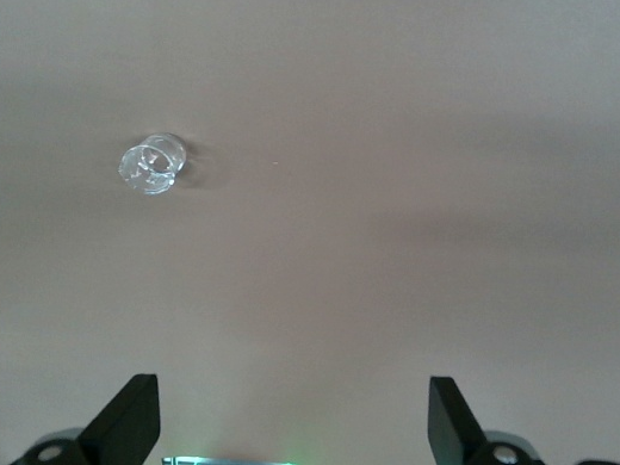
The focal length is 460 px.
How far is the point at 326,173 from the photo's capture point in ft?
1.609

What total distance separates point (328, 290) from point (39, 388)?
16.27 inches

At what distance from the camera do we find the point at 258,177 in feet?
1.621

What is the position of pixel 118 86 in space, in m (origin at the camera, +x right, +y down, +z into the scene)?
(-0.189, -0.145, 0.457)

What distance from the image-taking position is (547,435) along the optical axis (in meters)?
0.649

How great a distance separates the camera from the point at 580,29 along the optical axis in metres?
0.421

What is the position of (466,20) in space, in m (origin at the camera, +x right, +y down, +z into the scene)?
(0.148, -0.199, 0.421)

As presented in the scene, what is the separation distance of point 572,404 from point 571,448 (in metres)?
0.088

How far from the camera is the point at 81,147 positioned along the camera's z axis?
1.593 feet

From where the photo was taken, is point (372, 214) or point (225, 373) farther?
point (225, 373)

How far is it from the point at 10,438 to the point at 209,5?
64.8 cm

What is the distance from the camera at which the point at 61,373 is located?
618 mm

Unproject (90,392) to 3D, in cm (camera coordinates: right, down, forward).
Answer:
(-29.4, 21.5, 63.2)

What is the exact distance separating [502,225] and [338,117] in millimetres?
223

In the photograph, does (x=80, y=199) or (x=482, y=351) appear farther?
(x=482, y=351)

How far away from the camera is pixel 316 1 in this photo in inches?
16.48

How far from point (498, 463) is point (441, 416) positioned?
3.1cm

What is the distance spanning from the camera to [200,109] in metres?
0.465

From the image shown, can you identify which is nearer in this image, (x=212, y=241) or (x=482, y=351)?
(x=212, y=241)

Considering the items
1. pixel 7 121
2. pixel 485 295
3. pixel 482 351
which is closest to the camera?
pixel 7 121

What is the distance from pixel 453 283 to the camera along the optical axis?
544mm

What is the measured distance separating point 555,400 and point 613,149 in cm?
35.1

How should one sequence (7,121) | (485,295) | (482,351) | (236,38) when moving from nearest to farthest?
1. (236,38)
2. (7,121)
3. (485,295)
4. (482,351)
